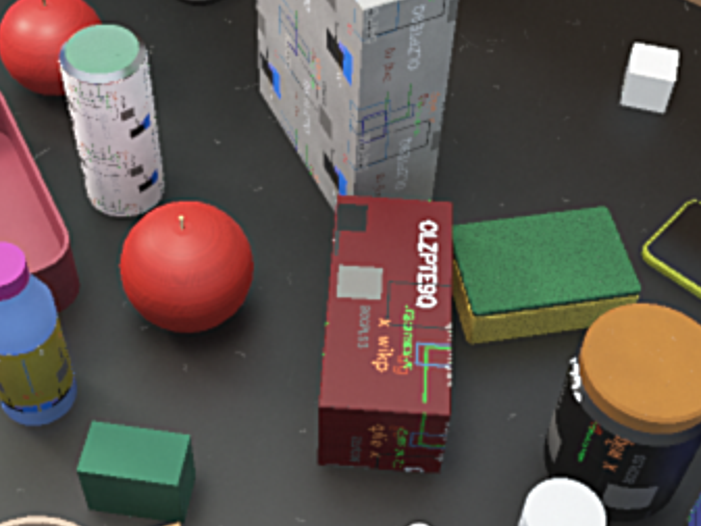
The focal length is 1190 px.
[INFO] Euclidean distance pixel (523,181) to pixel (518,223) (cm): 8.0
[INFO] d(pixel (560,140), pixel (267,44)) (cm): 22.7
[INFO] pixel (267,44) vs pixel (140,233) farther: pixel (267,44)
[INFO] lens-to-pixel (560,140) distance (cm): 88.5
